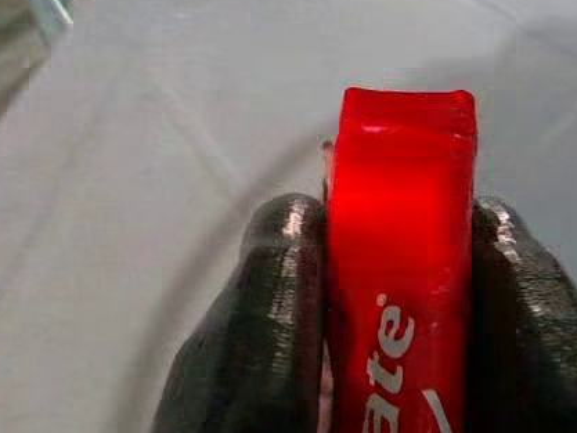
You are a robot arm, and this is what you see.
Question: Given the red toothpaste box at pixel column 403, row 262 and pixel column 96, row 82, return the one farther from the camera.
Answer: Pixel column 96, row 82 is more distant.

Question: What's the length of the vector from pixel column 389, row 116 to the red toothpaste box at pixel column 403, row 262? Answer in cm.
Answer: Approximately 2.5 cm.

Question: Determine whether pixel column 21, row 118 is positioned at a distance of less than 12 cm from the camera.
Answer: no

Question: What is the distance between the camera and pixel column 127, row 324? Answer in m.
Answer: Its depth is about 0.118 m.

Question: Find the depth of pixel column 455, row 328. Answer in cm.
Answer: 7.3 cm.

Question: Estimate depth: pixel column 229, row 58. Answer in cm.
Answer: Roughly 17.1 cm from the viewpoint.

